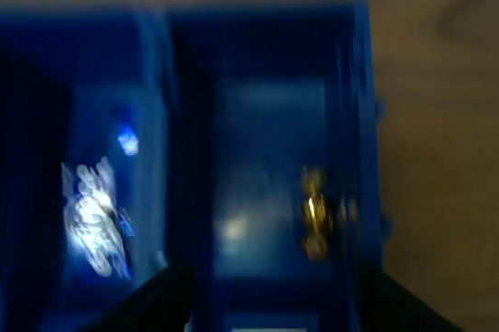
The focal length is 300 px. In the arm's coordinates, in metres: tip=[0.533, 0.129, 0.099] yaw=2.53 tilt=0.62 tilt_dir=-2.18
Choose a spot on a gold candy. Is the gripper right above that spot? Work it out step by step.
Gold candy: at (314, 219)
Going straight down, the gripper lands at: (279, 233)
Offset right in the image: about 0.022 m
Offset up in the image: about 0.011 m
Image right, in the arm's axes = (cos(yaw), sin(yaw)) = (cos(2.53), sin(2.53)) = (-0.819, 0.574)
Image up, in the arm's axes = (-sin(yaw), cos(yaw)) = (-0.574, -0.819)
Move = offset right * image right + offset up * image up = 0.022 * (-0.819, 0.574) + 0.011 * (-0.574, -0.819) = (-0.024, 0.004) m
Goal = tip + move = (0.533, 0.129) + (-0.024, 0.004) = (0.509, 0.133) m
Distance to move = sqrt((-0.024)^2 + 0.004^2) = 0.024 m
Lined up (within 0.02 m)? 0.024 >= 0.02, so no
